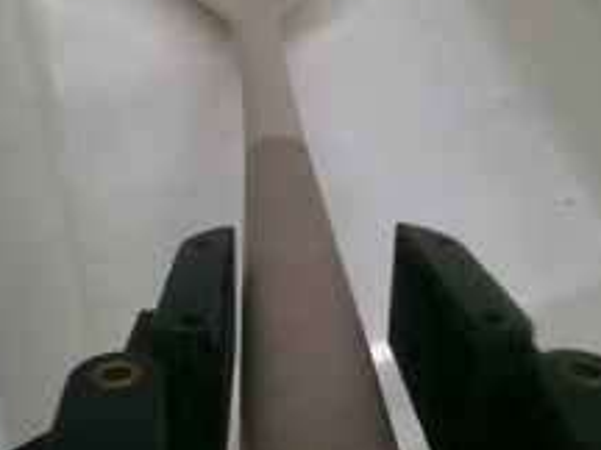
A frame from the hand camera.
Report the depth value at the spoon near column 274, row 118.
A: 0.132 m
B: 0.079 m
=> A
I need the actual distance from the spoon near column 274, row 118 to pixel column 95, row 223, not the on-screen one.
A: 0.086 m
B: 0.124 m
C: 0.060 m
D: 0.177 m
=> A
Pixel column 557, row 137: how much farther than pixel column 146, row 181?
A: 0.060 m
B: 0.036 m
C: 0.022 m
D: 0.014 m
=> B
